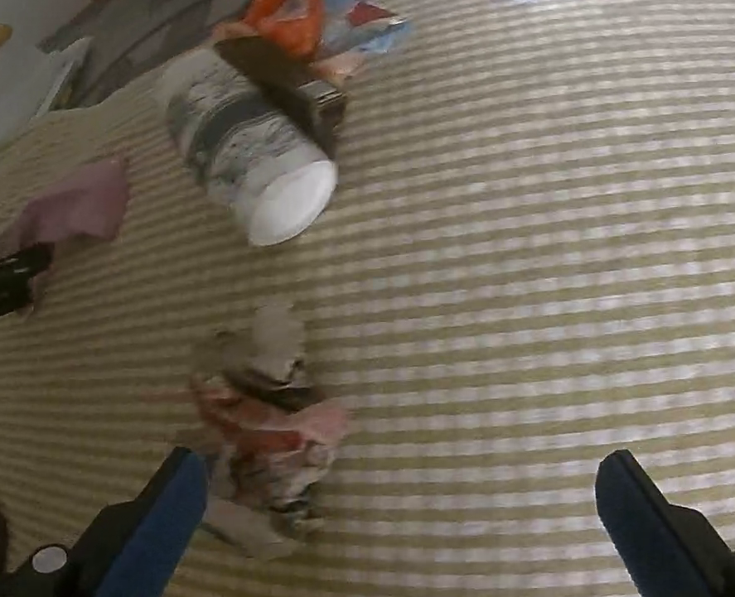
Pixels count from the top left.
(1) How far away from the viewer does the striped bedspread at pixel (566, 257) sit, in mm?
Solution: Roughly 191 millimeters
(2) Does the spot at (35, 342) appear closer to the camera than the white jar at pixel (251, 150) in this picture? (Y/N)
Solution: N
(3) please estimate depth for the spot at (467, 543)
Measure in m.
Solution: Roughly 0.166 meters
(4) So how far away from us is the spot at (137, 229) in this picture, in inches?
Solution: Roughly 12.0 inches
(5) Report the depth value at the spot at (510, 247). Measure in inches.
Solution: Roughly 7.9 inches
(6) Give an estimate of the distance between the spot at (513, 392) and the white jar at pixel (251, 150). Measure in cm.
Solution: Roughly 14.2 centimeters
